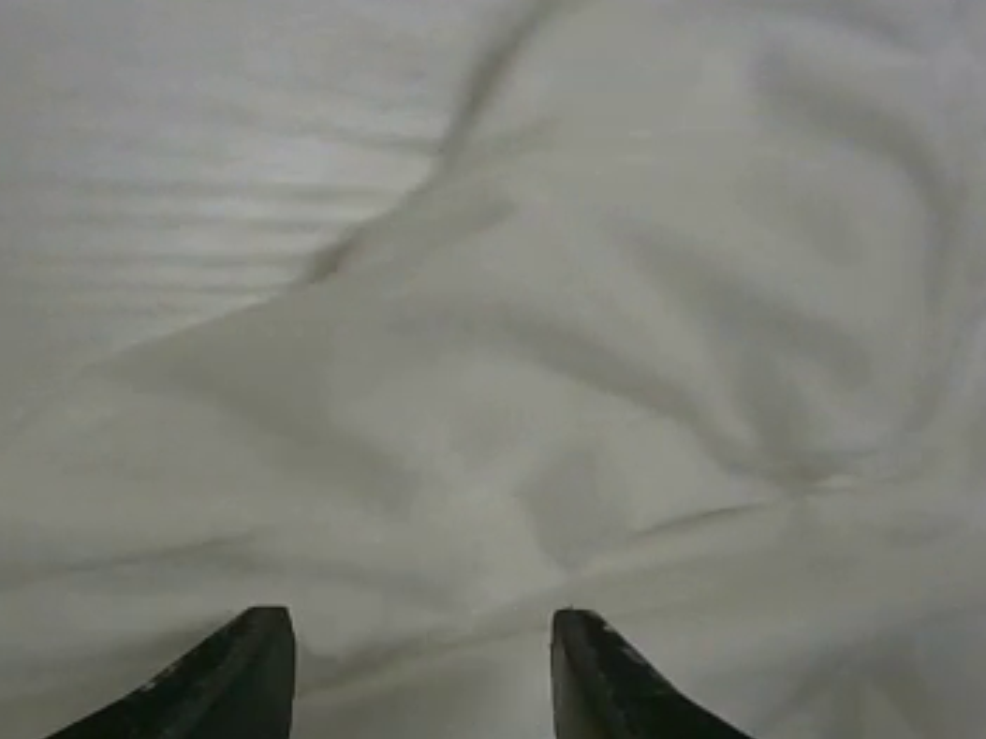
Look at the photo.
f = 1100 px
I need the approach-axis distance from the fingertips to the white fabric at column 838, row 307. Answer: about 8.1 centimetres
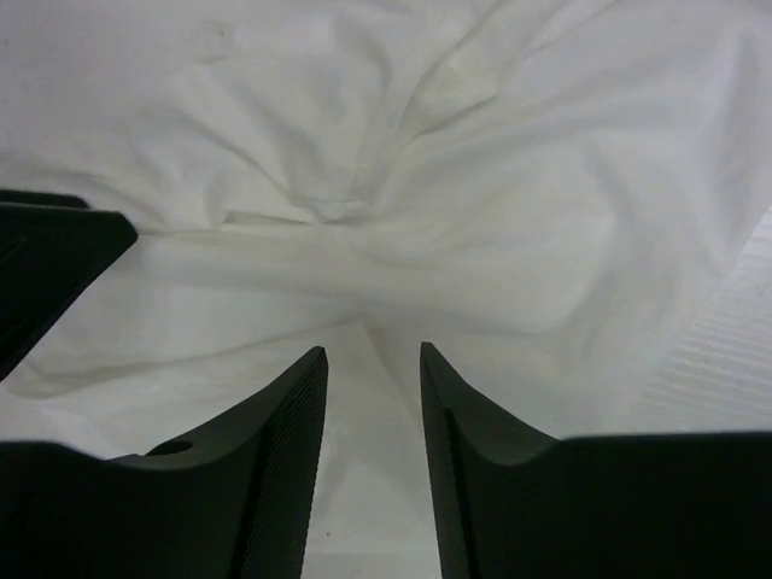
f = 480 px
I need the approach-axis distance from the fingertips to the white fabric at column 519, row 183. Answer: about 6.7 centimetres
